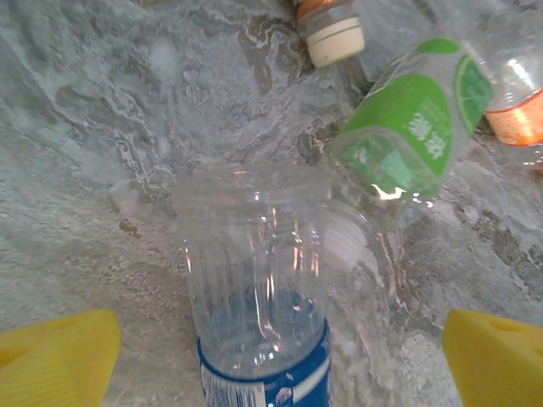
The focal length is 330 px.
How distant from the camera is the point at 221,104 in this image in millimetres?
187

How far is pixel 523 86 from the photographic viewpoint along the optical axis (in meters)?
0.22

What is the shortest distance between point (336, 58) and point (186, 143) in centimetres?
9.8

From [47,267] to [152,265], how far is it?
1.80 inches

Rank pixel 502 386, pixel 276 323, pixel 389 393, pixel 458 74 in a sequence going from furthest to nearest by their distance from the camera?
pixel 389 393 > pixel 458 74 > pixel 276 323 > pixel 502 386

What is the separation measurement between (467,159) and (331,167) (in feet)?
0.48

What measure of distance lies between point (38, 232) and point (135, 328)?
0.211 feet

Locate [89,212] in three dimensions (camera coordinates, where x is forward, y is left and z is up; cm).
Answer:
(16.0, 9.0, -0.4)

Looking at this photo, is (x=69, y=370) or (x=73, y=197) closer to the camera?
(x=69, y=370)

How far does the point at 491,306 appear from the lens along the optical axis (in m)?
0.27

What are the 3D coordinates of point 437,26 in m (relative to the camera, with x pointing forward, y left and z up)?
(0.256, -0.126, 0.138)

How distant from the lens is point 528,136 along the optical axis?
0.796 ft

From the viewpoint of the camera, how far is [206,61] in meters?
0.18

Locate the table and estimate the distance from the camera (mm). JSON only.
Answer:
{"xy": [85, 127], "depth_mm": 160}

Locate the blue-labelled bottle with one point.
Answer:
(254, 288)

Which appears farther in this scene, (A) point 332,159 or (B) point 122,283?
(A) point 332,159

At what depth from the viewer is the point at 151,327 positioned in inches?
6.65

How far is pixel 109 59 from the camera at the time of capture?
0.541 feet

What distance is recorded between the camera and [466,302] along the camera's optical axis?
25.8cm
